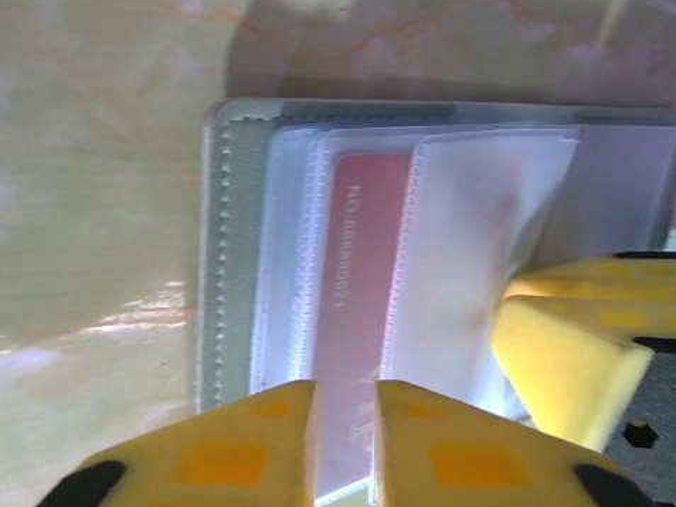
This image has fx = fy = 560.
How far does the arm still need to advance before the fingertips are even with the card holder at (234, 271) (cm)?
2.2 cm.
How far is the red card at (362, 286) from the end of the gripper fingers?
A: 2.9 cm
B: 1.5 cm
A
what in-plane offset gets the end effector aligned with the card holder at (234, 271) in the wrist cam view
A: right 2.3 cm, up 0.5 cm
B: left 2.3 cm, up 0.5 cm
B
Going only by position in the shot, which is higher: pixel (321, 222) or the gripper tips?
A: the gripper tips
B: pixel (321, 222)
B
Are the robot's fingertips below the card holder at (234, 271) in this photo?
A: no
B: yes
B
